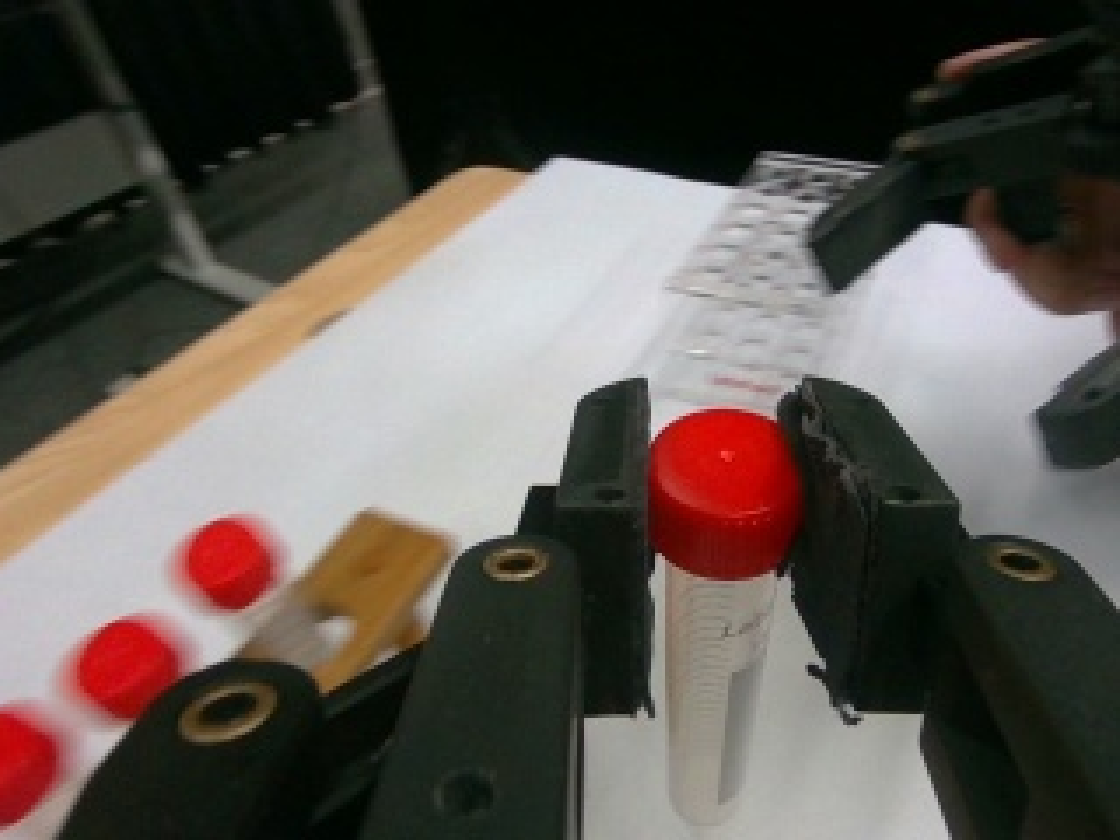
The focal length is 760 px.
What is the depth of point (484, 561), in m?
0.070
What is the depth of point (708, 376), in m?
0.407
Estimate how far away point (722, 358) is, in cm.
40.3
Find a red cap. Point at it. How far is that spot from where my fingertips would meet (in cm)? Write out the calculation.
Where the fingertips would meet: pixel (715, 471), depth ~ 11.4 cm
Red cap: pixel (726, 481), depth ~ 8.8 cm
Forward = object depth - fingertip depth = 8.8 - 11.4 = -2.6 cm
Right of the fingertips ~ -0.1 cm
Down from the fingertips ~ -0.1 cm
Total distance = sqrt(forward**2 + right**2 + down**2) = sqrt((-2.6)**2 + (-0.1)**2 + (-0.1)**2) = 2.6 cm
